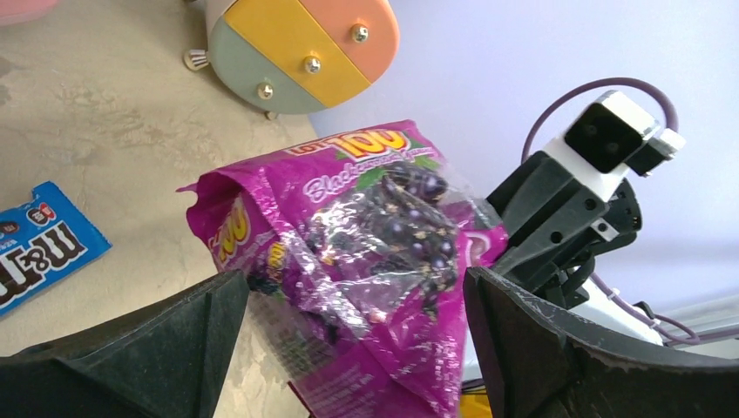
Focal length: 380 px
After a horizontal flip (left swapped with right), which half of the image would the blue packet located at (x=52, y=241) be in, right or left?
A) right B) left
A)
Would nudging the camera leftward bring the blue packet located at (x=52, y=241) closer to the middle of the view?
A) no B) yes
B)
